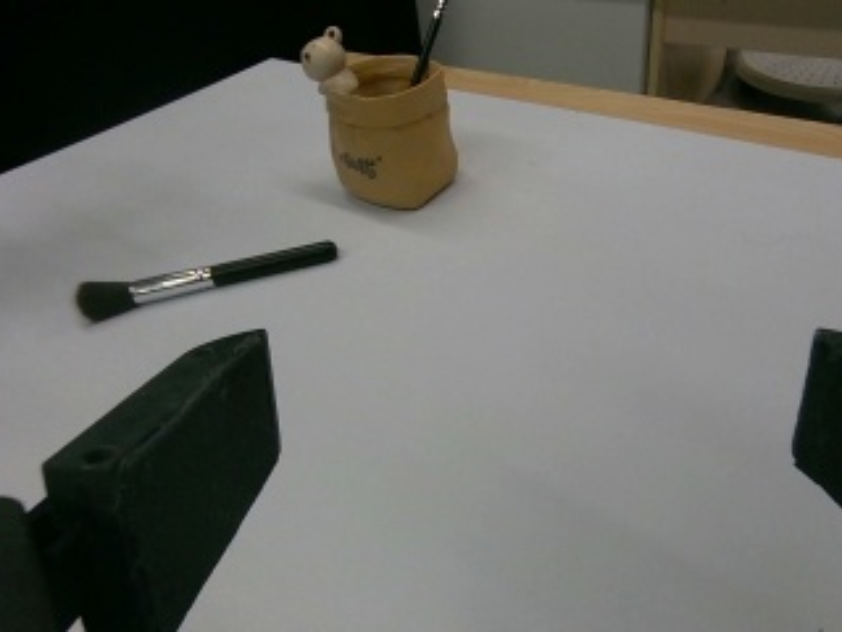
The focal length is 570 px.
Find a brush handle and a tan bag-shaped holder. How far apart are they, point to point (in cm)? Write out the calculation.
Brush handle: pixel (288, 259), depth ~ 33.8 cm
Tan bag-shaped holder: pixel (393, 148), depth ~ 34.9 cm
Difference in the image plane ~ 9.1 cm
Depth difference = 34.9 - 33.8 = 1.1 cm
Total distance = sqrt(difference in the image plane**2 + depth difference**2) = sqrt(9.1**2 + 1.1**2) = 9.2 cm
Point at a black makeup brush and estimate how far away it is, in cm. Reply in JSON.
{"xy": [106, 296], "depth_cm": 32.2}
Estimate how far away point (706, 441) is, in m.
0.224
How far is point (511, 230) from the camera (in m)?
0.349
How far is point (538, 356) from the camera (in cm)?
26.8
